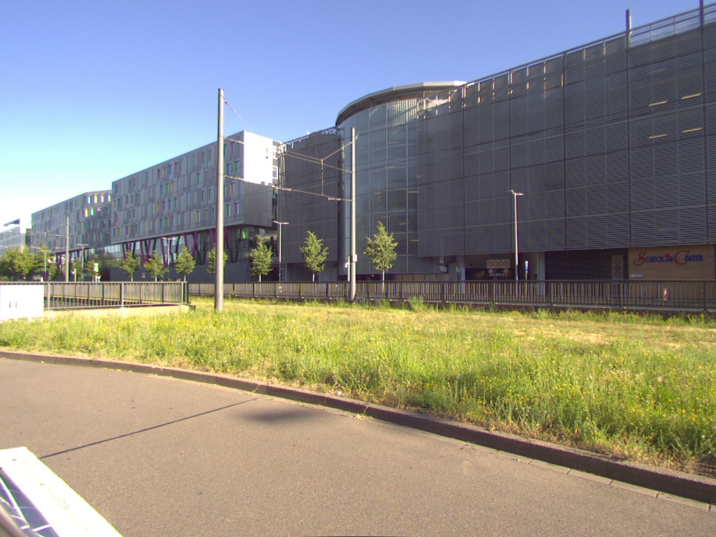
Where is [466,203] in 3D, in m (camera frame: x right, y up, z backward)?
(12.00, 6.99, -49.46)

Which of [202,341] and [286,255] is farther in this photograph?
[286,255]

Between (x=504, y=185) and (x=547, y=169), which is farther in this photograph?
(x=504, y=185)

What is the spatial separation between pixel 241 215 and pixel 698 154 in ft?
212

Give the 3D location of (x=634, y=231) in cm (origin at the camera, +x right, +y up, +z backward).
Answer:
(2415, 315, -3882)

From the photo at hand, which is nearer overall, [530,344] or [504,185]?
[530,344]

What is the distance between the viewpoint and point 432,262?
54.2 m

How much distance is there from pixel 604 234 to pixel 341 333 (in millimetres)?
37219

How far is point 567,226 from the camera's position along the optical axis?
42339 mm

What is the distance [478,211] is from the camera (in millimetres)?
48533

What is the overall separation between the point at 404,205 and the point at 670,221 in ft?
89.5

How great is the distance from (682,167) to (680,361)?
37.6m

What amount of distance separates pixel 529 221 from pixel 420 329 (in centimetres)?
3541

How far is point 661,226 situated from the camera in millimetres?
37391

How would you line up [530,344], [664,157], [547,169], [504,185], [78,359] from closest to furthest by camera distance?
[78,359], [530,344], [664,157], [547,169], [504,185]

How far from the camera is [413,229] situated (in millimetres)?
54626

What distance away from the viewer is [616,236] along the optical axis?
4062 centimetres

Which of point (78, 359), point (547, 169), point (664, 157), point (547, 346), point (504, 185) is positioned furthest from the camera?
point (504, 185)

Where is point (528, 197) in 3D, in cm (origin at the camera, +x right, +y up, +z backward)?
(1721, 692, -4482)

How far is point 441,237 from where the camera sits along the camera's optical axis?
51646mm

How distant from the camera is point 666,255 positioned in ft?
123

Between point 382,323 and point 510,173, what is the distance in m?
36.6

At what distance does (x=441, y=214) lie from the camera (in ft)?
169
